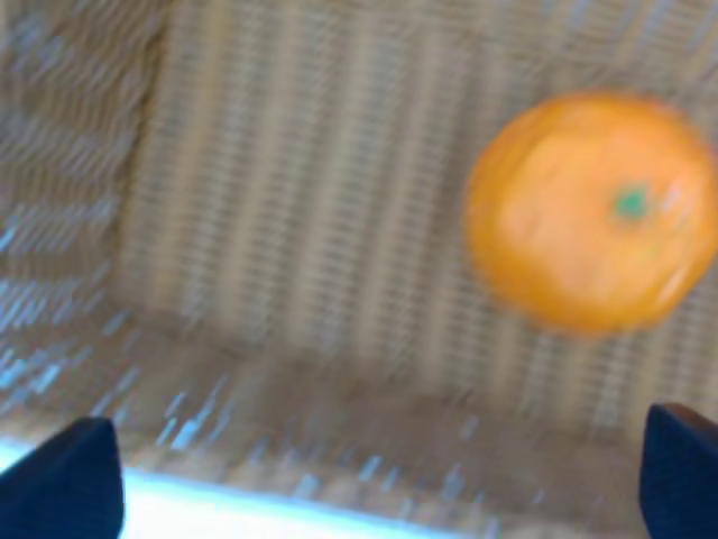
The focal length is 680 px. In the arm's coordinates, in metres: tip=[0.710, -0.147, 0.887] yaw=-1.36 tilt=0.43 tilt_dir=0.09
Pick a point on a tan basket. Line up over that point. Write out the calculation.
Tan basket: pixel (238, 280)
Spot straight below the gripper: (335, 359)
Error right in the image ≈ -0.037 m
Error up in the image ≈ 0.031 m
Image right, in the arm's axes = (cos(yaw), sin(yaw)) = (cos(-1.36), sin(-1.36)) = (0.209, -0.978)
Image up, in the arm's axes = (-sin(yaw), cos(yaw)) = (0.978, 0.209)
Move = error right × image right + error up × image up = -0.037 × (0.209, -0.978) + 0.031 × (0.978, 0.209) = (0.023, 0.043) m
Goal = tip + move = (0.710, -0.147) + (0.023, 0.043) = (0.733, -0.104) m
Length of the move = √(0.023² + 0.043²) = 0.049 m
Already lined up (within 0.02 m)? 0.049 ≥ 0.02, so no
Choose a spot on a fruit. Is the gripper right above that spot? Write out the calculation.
Fruit: pixel (591, 202)
Spot straight below the gripper: (335, 359)
Error right in the image ≈ 0.076 m
Error up in the image ≈ 0.053 m
Image right, in the arm's axes = (cos(yaw), sin(yaw)) = (cos(-1.36), sin(-1.36)) = (0.209, -0.978)
Image up, in the arm's axes = (-sin(yaw), cos(yaw)) = (0.978, 0.209)
Move = error right × image right + error up × image up = 0.076 × (0.209, -0.978) + 0.053 × (0.978, 0.209) = (0.068, -0.063) m
Goal = tip + move = (0.710, -0.147) + (0.068, -0.063) = (0.778, -0.210) m
Length of the move = √(0.068² + (-0.063)²) = 0.093 m
Lined up (within 0.02 m)? 0.093 ≥ 0.02, so no
